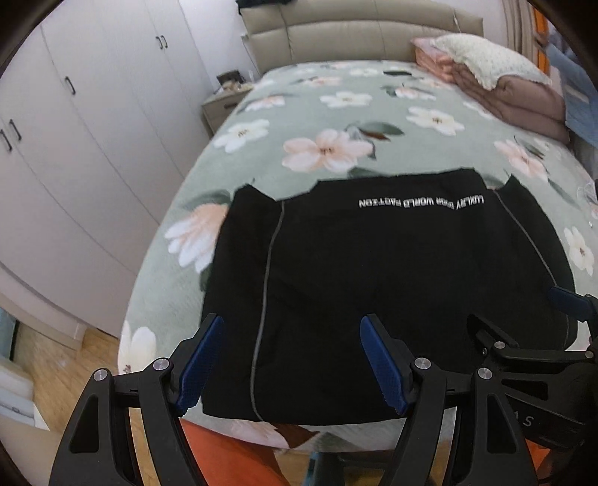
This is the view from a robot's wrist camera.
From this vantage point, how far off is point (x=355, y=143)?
20.1 inches

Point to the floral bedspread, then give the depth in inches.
(x=317, y=112), 26.0 inches

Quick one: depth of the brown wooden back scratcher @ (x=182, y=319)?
brown wooden back scratcher not found

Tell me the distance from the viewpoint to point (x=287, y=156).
20.6 inches

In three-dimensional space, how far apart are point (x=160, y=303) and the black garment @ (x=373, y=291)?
14.0 inches

